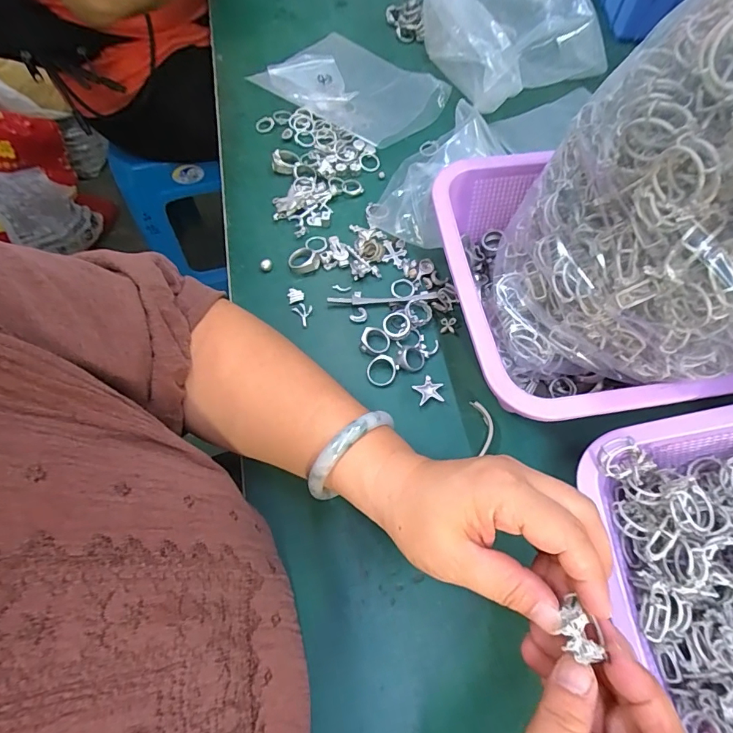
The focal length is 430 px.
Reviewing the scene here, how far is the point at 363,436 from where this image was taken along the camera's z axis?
9.99 inches

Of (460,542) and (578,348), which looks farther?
(578,348)

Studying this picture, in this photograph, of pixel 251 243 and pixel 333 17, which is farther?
pixel 333 17

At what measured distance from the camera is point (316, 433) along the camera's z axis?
25.9cm

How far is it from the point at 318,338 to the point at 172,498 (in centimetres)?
18.7

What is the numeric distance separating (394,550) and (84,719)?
18.3 cm

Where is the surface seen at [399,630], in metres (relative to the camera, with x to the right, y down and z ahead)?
(0.022, 0.170, 0.277)

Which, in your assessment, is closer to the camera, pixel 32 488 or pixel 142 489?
pixel 32 488

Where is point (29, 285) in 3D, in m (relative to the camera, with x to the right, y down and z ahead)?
(-0.150, -0.036, 0.201)

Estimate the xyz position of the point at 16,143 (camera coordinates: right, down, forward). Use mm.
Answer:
(-894, -570, 1156)

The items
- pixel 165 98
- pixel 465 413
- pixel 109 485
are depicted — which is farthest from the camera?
pixel 165 98

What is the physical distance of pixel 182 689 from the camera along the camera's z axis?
178mm

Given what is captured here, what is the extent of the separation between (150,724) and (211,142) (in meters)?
0.85

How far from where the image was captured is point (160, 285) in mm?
262

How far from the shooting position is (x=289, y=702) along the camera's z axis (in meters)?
0.23

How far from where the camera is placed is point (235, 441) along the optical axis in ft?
0.95

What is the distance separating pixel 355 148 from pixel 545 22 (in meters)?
0.26

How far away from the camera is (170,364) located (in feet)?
0.85

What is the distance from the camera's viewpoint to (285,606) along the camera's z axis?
24.5cm

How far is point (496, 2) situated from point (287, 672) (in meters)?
0.68

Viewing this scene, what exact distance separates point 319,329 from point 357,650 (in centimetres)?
23.6

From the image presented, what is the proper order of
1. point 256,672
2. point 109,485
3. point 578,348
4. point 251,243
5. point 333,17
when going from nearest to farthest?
point 109,485
point 256,672
point 578,348
point 251,243
point 333,17

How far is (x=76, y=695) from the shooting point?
152 mm
